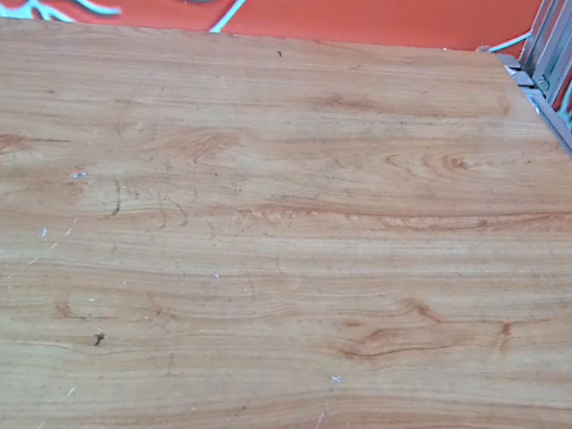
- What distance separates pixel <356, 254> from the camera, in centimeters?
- Roughly 25.8 cm.
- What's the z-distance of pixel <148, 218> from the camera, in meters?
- Approximately 0.263 m.
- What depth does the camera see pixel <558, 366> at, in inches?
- 8.6 in or so.
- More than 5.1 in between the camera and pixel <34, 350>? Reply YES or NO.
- YES
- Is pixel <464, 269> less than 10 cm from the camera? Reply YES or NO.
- NO
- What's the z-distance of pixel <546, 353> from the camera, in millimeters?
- About 224 mm from the camera.
